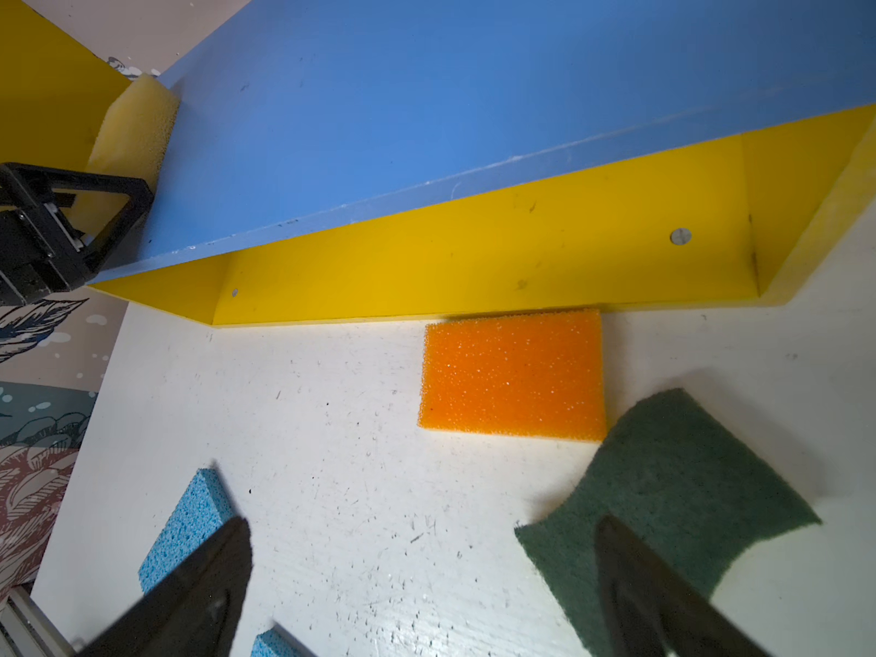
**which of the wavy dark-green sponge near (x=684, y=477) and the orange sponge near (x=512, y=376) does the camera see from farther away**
the orange sponge

